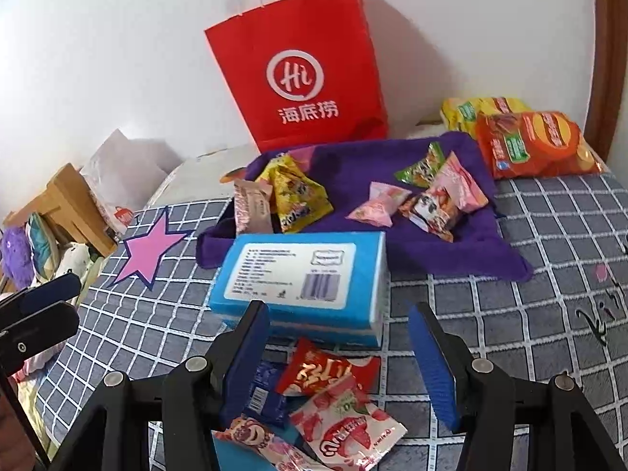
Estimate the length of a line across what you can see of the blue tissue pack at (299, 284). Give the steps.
Physical span: about 9.7 cm
Opposite edges: (293, 337), (305, 233)
Span in pixels = sqrt((305 - 293)^2 + (337 - 233)^2) = 105 px
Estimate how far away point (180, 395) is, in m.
0.061
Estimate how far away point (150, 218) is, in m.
0.484
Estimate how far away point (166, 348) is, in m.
0.281
